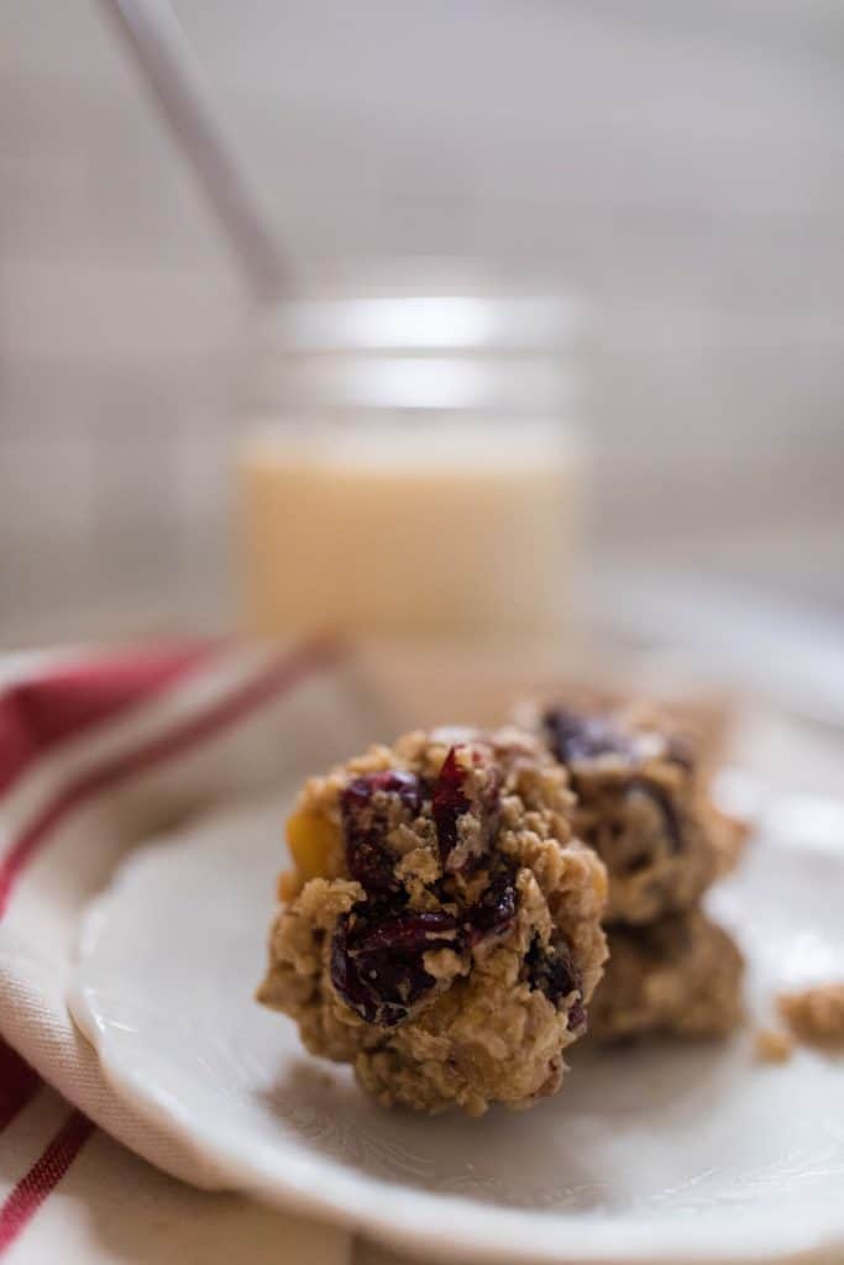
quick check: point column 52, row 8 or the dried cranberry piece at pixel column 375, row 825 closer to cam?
dried cranberry piece at pixel column 375, row 825
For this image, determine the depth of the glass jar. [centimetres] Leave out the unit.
44.1
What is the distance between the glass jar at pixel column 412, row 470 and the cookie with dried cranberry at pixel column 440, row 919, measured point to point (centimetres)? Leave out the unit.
19.7
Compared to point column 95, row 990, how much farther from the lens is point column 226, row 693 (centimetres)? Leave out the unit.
10.8
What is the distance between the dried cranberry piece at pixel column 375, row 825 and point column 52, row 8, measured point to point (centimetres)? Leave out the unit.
27.7
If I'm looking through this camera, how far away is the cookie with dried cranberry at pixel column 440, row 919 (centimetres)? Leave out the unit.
25.7
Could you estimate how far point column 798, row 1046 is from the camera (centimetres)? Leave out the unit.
29.4
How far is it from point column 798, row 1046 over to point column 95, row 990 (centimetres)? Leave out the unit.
9.8
